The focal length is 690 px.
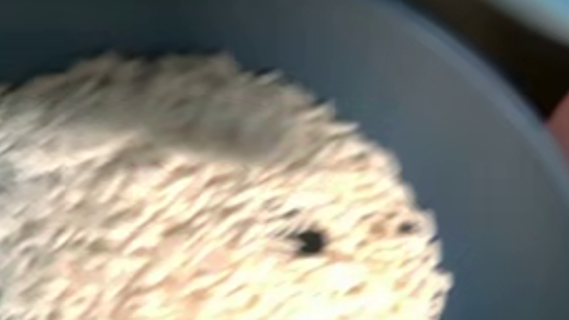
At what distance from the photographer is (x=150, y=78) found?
0.13m

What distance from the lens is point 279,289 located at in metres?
0.14

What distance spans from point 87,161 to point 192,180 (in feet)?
0.07

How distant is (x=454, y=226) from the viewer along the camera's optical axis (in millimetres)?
142

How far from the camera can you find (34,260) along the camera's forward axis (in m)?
0.13

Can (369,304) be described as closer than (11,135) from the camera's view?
No

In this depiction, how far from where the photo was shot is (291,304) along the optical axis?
14.1 centimetres

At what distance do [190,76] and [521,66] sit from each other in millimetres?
72

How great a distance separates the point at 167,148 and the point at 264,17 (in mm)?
30

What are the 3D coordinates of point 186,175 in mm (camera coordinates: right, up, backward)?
(-19, -3, -130)

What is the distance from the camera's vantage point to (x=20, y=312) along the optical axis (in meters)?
0.14

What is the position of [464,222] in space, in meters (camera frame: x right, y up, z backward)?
(0.037, -0.013, -0.140)

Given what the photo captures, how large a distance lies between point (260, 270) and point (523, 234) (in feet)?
0.17

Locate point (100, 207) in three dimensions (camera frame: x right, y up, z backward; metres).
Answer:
(-0.035, -0.009, -0.129)

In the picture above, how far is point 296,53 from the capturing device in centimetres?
12.4

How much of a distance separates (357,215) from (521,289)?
0.123ft

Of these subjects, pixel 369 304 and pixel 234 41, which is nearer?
pixel 234 41

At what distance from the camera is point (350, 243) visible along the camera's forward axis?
0.14m

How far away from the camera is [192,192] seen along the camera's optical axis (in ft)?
0.43
